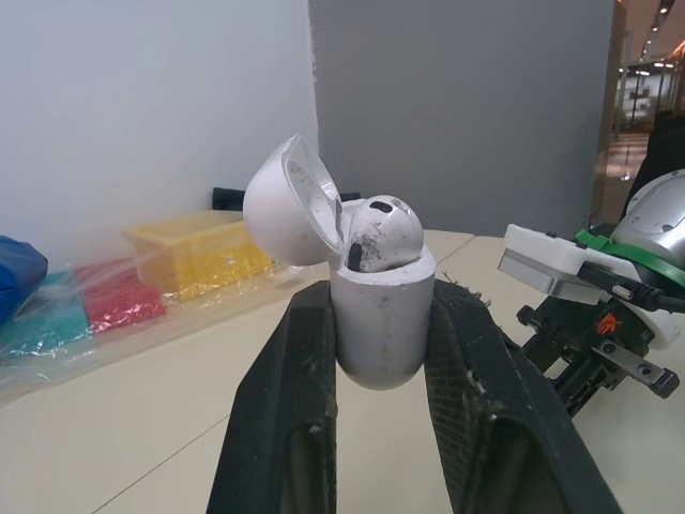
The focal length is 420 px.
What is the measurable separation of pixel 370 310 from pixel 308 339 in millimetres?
13

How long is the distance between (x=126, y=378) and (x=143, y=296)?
137 millimetres

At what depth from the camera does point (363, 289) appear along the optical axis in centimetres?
7.4

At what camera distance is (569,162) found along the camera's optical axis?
0.80m

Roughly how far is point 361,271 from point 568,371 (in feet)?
0.62

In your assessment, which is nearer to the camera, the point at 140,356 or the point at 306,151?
the point at 306,151

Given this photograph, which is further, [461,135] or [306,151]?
[461,135]

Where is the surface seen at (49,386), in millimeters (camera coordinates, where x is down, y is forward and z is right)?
(102, 327, -238)

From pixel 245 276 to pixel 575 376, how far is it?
0.40m

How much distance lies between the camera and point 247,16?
76.8 cm

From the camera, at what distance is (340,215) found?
8.1 cm

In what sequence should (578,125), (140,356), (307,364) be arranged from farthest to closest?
1. (578,125)
2. (140,356)
3. (307,364)

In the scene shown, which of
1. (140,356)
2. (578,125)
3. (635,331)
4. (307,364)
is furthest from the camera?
(578,125)

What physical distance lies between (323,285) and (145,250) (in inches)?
19.19

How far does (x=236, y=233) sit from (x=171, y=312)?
5.15 inches

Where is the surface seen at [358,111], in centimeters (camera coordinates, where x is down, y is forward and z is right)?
(-30.3, 87.7, 1.8)

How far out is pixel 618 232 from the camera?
0.23 metres

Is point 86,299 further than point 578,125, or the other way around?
point 578,125

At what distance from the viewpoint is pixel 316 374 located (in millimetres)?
63

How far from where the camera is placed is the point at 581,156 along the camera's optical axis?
79.3cm

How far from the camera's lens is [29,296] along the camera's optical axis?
40.5 centimetres

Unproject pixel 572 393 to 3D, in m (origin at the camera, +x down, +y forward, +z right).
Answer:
(0.069, 0.213, 0.113)

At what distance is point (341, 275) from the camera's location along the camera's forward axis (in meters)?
0.08
